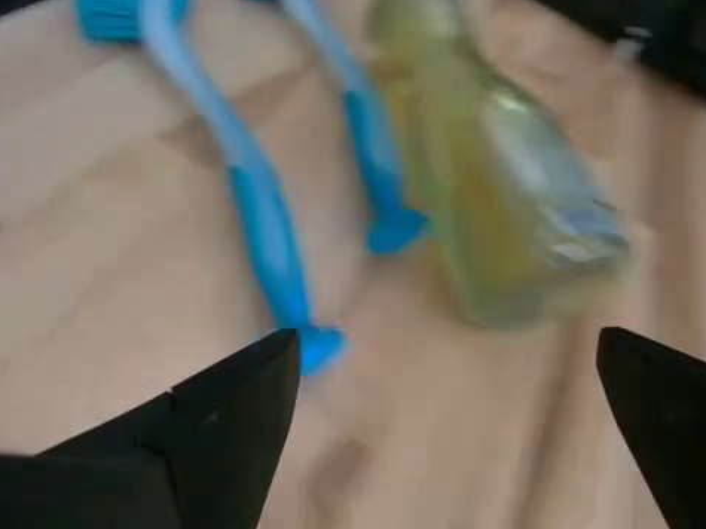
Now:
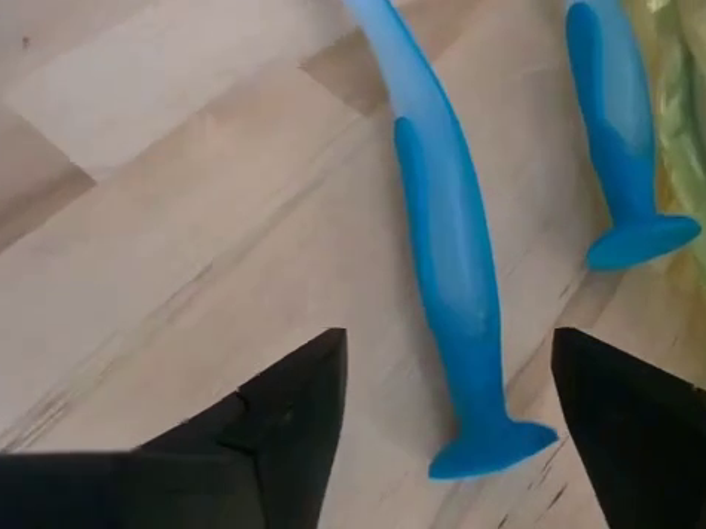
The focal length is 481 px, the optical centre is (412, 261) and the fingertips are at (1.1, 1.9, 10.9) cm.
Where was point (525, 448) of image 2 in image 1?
[325, 343]
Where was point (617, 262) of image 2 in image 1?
[385, 247]
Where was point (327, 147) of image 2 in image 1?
[180, 191]
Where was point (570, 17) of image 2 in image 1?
[346, 100]
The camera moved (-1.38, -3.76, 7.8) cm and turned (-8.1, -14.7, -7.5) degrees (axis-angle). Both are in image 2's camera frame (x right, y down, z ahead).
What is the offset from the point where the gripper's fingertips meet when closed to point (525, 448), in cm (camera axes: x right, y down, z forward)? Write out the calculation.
In image 1: (325, 343)
Lens distortion: small
Without the rotation = (325, 343) rotated by (8.1, 14.7, 7.5) degrees = (444, 270)
Parallax in y = 270 - 448 = -178 px
Pixels from centre = 270 - 261 = 9 px
Depth = (focal length × move down - pixels from centre × move ahead) / parallax = (481 × (-3.76) - 9 × 7.8) / (-178) = (-1808.56 - 70.2) / (-178) = -1878.76 / (-178) = 10.6 cm
Right of the camera = (x - centre x) × depth / focal length = (525 - 412) × 10.6 / 481 = 2.5 cm
Down from the camera = (y - centre y) × depth / focal length = (448 - 261) × 10.6 / 481 = 4.1 cm
Offset = (right, down, depth) - fingertips = (2.5, 4.1, 10.6) - (1.1, 1.9, 10.9) = (1.4, 2.2, -0.3) cm
Between the fingers? no
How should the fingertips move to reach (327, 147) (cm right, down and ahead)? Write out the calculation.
In image 1: (180, 191)
Lens distortion: small
Without the rotation = (180, 191) rotated by (8.1, 14.7, 7.5) degrees = (327, 107)
Parallax in y = 107 - 147 = -40 px
Pixels from centre = 107 - 261 = -154 px
Depth = (focal length × move down - pixels from centre × move ahead) / parallax = (481 × (-3.76) - (-154) × 7.8) / (-40) = (-1808.56 - (-1201.2)) / (-40) = -607.36 / (-40) = 15.2 cm
Right of the camera = (x - centre x) × depth / focal length = (327 - 412) × 15.2 / 481 = -2.7 cm
Down from the camera = (y - centre y) × depth / focal length = (147 - 261) × 15.2 / 481 = -3.6 cm
Offset = (right, down, depth) - fingertips = (-2.7, -3.6, 15.2) - (1.1, 1.9, 10.9) = (-3.8, -5.5, 4.3) cm
Between the fingers? no
